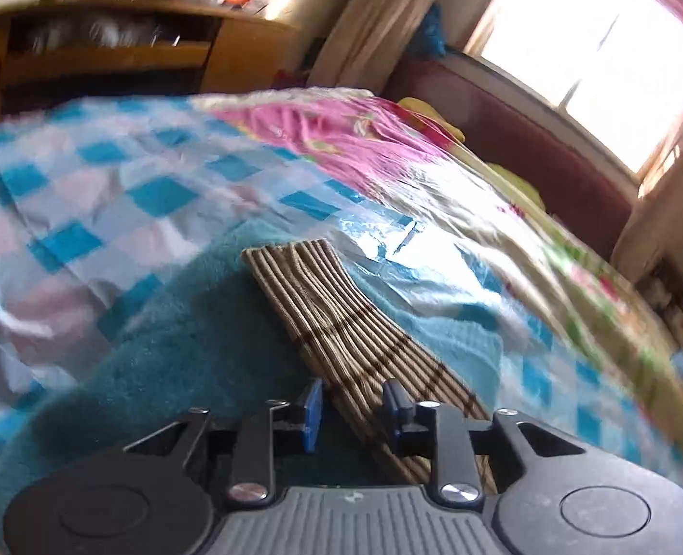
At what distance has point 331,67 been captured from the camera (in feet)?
5.96

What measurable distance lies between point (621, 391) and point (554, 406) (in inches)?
9.17

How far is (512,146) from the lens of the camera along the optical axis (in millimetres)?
1740

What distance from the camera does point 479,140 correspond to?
1.80 m

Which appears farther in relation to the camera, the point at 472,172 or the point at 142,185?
the point at 472,172

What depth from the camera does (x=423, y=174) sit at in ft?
2.20

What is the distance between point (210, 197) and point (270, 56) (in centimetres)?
102.1

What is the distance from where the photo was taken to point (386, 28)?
1637 millimetres

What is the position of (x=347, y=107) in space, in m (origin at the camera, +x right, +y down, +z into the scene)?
(0.011, -0.426, 0.830)

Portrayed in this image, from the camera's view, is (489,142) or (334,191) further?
(489,142)

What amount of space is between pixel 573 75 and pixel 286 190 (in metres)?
2.24

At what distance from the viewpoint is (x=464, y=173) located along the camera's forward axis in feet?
2.81

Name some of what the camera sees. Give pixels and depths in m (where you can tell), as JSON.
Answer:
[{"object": "teal towel", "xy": [181, 343]}, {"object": "sleeve", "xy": [331, 315], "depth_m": 0.182}]

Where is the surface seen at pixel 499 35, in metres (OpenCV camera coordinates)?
(0.980, -1.564, 1.745)

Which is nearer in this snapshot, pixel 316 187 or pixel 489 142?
pixel 316 187

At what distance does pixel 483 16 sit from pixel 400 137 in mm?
1629

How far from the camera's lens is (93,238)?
0.731ft

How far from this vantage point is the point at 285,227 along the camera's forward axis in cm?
31.7
